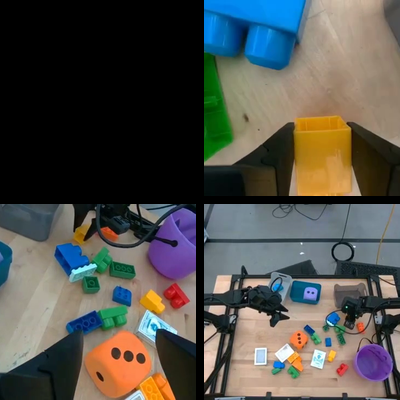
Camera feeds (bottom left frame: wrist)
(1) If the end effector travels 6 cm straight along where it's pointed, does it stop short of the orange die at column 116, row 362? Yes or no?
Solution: yes
